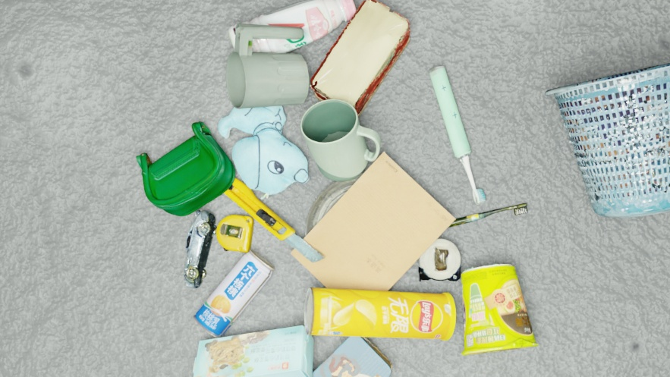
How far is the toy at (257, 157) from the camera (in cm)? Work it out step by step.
Opposite edges: (237, 108), (276, 194)
True size parallel to the image plane ≈ 14.6 cm
Size in the image = √((276 - 237)² + (194 - 108)²) = 94 px
Focal length ≈ 700 px
Depth = focal length × true size / size in the image = 700 × 14.6 / 94 = 108.7 cm
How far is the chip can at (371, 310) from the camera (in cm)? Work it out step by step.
Opposite edges: (306, 311), (456, 317)
True size parallel to the image plane ≈ 21.8 cm
Size in the image = √((456 - 306)² + (317 - 311)²) = 150 px
Depth = focal length × true size / size in the image = 700 × 21.8 / 150 = 101.7 cm
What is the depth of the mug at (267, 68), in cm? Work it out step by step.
Opposite edges: (267, 25), (267, 106)
True size parallel to the image plane ≈ 12.1 cm
Size in the image = 106 - 25 = 81 px
Depth = focal length × true size / size in the image = 700 × 12.1 / 81 = 104.6 cm
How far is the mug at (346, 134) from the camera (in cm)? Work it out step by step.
Opposite edges: (309, 108), (365, 169)
True size parallel to the image plane ≈ 12.3 cm
Size in the image = √((365 - 309)² + (169 - 108)²) = 83 px
Depth = focal length × true size / size in the image = 700 × 12.3 / 83 = 103.7 cm
